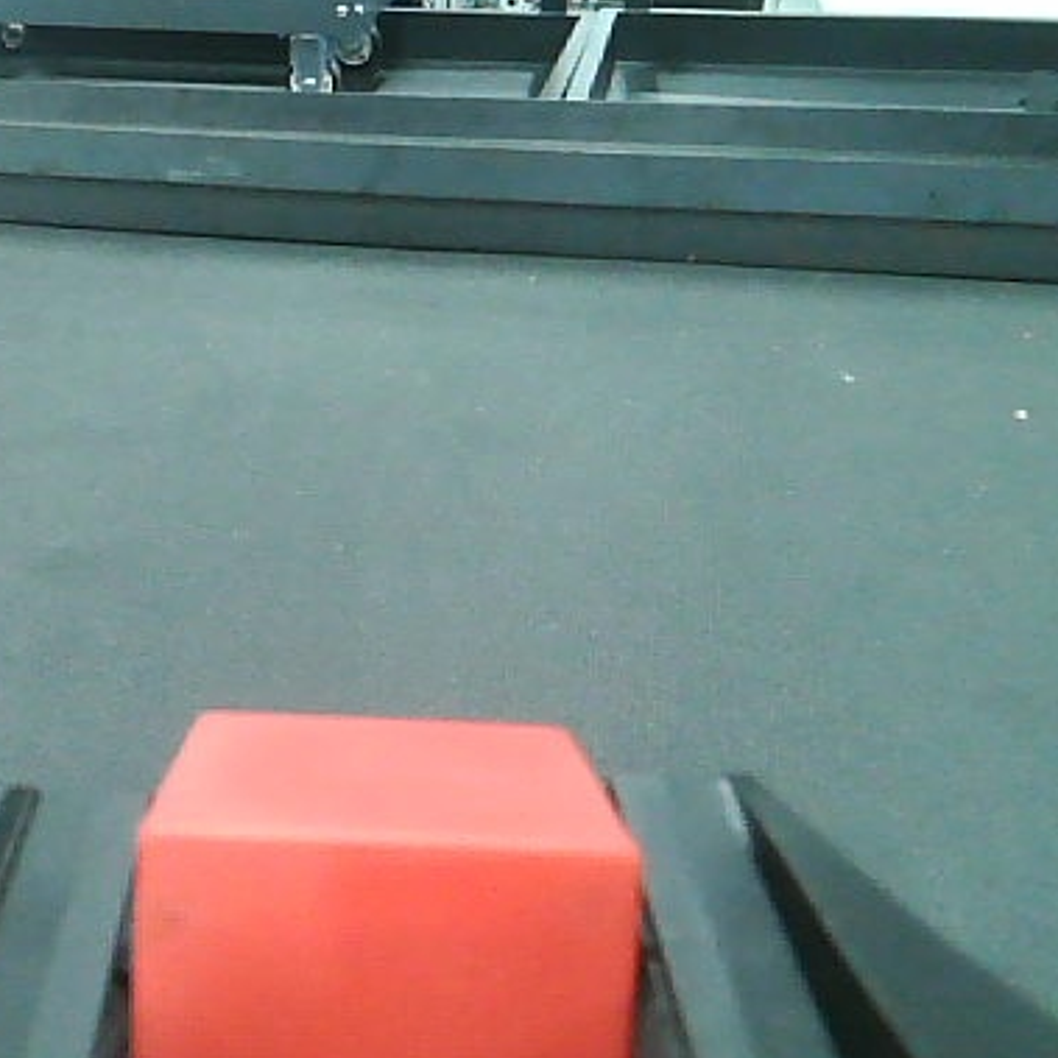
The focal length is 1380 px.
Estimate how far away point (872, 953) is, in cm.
8.4
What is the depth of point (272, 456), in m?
0.736
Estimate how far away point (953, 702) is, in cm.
55.0
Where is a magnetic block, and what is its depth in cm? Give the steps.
Location: (392, 908)
Opposite edges: (136, 961), (635, 975)
Apparent size = √((635 − 136)² + (975 − 961)²) = 499 px
Physical size ≈ 3.3 cm
Distance from the camera = focal length × physical size ÷ apparent size = 1380 × 3.3 ÷ 499 = 9.1 cm
